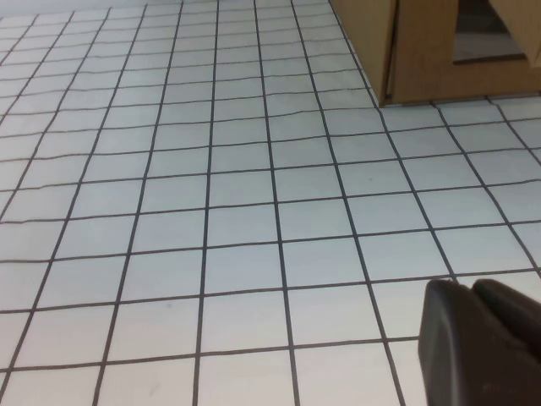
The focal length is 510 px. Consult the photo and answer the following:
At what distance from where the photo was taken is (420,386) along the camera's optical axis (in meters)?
0.249

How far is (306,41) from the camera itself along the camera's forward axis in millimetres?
592

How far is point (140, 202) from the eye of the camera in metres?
0.379

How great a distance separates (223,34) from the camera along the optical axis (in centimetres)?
62.7

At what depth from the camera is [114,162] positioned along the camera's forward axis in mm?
424

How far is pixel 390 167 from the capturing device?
0.389 metres

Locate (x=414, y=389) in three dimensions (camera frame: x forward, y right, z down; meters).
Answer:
(0.248, 0.068, 0.087)

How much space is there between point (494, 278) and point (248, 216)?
6.28 inches

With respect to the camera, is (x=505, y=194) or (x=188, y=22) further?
(x=188, y=22)

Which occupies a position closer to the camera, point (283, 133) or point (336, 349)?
point (336, 349)

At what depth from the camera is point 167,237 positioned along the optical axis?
0.346m

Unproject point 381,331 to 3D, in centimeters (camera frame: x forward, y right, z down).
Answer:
(27.5, 5.8, 6.6)

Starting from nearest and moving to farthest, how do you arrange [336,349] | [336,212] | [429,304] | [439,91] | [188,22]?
[429,304] < [336,349] < [336,212] < [439,91] < [188,22]

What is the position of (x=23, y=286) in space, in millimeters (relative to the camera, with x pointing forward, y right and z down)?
(321, -154, 48)

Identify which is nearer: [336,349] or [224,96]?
[336,349]

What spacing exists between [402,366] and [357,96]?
0.289 m

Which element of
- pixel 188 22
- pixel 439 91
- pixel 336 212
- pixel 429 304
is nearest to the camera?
pixel 429 304

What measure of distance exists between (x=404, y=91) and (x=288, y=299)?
237 millimetres

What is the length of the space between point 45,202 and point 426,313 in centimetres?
34.3

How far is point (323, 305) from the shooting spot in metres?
0.291

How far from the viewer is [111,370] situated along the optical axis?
10.61 inches

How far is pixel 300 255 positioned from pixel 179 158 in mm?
152

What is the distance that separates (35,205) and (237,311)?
0.631 feet
